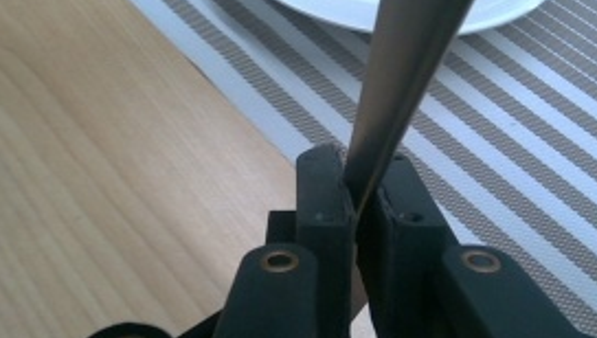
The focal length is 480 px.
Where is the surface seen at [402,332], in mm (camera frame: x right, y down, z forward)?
(18, 27, 80)

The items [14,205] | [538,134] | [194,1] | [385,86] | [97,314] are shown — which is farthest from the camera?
[194,1]

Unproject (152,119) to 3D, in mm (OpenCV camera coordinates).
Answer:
(-72, -24, 235)

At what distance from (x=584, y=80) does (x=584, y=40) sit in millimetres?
32

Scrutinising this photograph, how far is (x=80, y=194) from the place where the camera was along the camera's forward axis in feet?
0.70

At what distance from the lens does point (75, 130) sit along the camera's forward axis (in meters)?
0.23

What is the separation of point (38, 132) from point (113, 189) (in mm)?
51

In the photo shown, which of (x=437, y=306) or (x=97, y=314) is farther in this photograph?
(x=97, y=314)

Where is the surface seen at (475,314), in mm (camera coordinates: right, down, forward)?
(22, 19, 61)

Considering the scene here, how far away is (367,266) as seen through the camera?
0.09m

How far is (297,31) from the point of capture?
26.7cm

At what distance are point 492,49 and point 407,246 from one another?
226mm

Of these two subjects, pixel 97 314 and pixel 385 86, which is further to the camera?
pixel 97 314

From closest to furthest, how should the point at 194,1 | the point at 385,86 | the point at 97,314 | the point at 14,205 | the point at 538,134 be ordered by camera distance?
the point at 385,86 < the point at 97,314 < the point at 14,205 < the point at 538,134 < the point at 194,1

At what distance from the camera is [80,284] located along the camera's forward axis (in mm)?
196

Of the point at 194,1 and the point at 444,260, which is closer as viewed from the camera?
the point at 444,260

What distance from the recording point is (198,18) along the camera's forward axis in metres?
0.27

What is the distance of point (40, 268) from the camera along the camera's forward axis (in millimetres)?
198

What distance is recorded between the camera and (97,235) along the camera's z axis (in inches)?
8.09

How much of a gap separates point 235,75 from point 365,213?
173 mm

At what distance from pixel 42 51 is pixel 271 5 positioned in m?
0.13

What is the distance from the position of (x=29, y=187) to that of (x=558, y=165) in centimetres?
24.9

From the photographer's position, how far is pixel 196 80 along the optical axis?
0.814 ft
